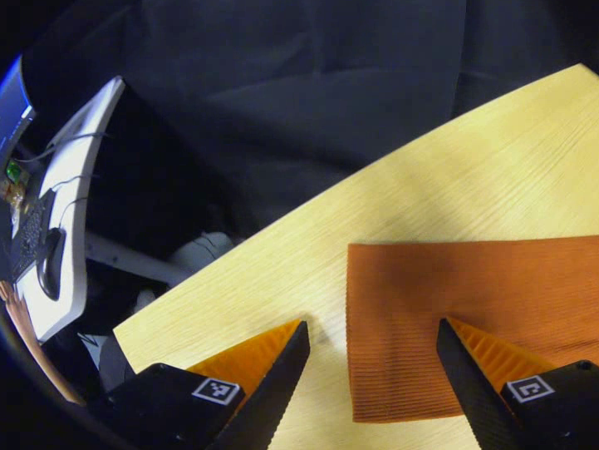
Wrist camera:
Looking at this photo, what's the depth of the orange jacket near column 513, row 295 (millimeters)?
116 millimeters.
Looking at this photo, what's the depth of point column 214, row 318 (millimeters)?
163 millimeters.
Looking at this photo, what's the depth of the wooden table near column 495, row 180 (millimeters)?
137 millimeters.
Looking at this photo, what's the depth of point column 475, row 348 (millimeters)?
92 millimeters.
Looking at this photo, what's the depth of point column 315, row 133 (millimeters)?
592 millimeters.
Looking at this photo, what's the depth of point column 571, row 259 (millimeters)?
106 millimeters.
